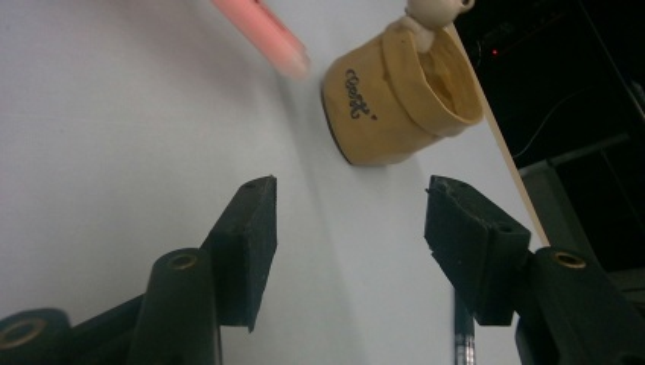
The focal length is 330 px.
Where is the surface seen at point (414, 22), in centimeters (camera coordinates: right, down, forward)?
(4.9, -8.4, 17.2)

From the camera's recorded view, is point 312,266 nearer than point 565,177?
Yes

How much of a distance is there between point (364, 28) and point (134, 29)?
20.8 centimetres

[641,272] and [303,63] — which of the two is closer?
[303,63]

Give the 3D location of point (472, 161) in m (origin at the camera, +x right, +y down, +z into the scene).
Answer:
(0.157, -0.021, 0.344)

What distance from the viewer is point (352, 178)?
0.22m

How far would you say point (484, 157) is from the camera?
1.206 feet

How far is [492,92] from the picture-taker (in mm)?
1718

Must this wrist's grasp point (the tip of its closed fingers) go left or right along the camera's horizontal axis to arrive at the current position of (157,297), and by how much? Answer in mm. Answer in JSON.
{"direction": "left", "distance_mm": 37}

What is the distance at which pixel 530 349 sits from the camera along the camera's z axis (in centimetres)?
6.3

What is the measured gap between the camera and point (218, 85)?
18.3cm

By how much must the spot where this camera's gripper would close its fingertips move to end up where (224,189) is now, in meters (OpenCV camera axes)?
(-0.056, -0.003, 0.049)

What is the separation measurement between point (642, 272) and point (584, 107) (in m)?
0.78

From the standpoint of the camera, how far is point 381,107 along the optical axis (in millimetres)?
189

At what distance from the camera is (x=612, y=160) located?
4.805ft

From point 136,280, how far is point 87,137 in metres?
0.06

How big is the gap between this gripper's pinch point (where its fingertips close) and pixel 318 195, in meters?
0.09

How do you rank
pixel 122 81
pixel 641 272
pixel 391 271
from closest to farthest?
1. pixel 122 81
2. pixel 391 271
3. pixel 641 272

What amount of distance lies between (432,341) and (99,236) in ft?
0.64

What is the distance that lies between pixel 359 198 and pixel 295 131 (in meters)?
0.06

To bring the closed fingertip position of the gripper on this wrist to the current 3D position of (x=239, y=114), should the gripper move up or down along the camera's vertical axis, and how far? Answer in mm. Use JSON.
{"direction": "up", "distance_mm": 44}

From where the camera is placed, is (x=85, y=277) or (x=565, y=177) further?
(x=565, y=177)

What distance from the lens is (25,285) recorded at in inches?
4.19

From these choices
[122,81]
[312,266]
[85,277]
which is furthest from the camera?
[312,266]

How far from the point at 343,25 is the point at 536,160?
171.5 centimetres

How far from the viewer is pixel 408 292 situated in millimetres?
213

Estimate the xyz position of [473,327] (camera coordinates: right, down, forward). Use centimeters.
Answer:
(10.6, 10.2, 22.9)
